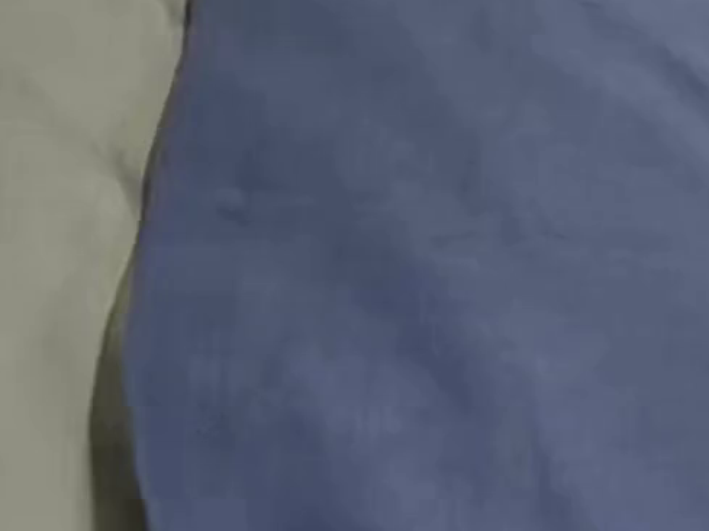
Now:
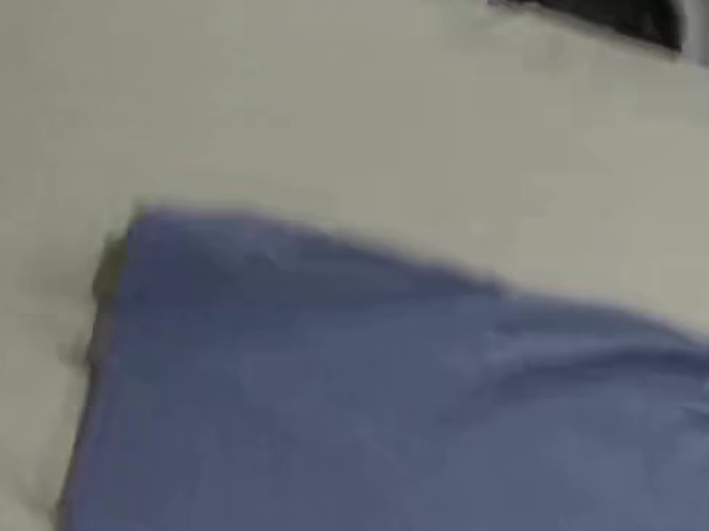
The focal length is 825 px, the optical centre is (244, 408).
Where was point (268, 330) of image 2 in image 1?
out of view
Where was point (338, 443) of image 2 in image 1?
out of view
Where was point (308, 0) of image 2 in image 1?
out of view
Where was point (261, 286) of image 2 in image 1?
out of view
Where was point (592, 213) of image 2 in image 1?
out of view
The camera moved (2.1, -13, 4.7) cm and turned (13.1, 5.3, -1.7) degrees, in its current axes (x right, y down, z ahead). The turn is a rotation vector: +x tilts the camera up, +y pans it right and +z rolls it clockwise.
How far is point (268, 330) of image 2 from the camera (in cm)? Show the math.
In image 1: out of view, so can't triangulate
Depth ≈ 29.8 cm
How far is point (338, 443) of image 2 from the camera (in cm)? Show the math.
In image 1: out of view, so can't triangulate
Depth ≈ 27.2 cm
